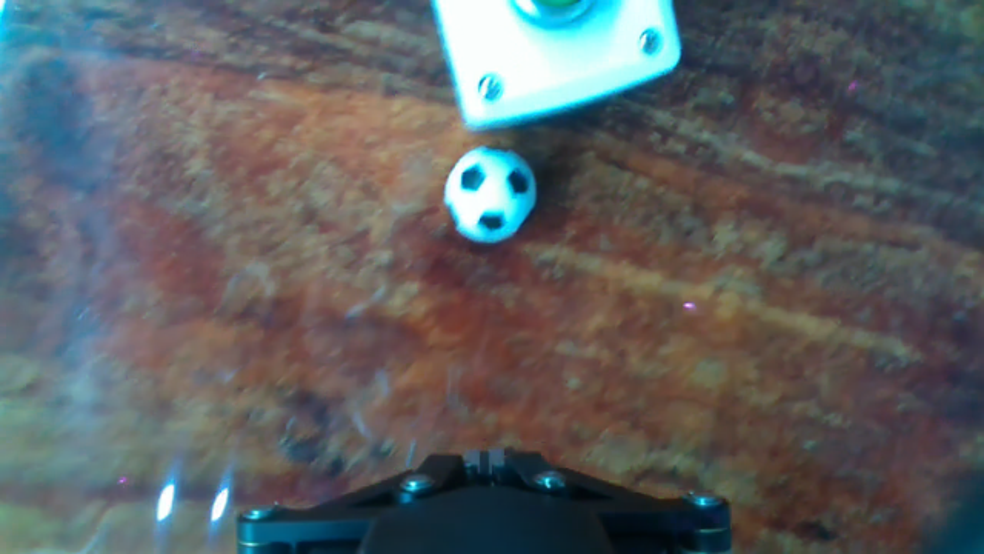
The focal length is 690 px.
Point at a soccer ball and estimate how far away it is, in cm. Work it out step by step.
Pixel: (489, 190)
Edges: (490, 148), (490, 242)
Size in the image = 242 - 148 = 94 px
Real size ≈ 3.6 cm
Distance from the camera = focal length · real size / size in the image = 690 · 3.6 / 94 = 26.4 cm
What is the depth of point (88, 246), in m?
0.284
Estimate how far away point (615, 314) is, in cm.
30.4
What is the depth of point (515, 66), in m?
0.214
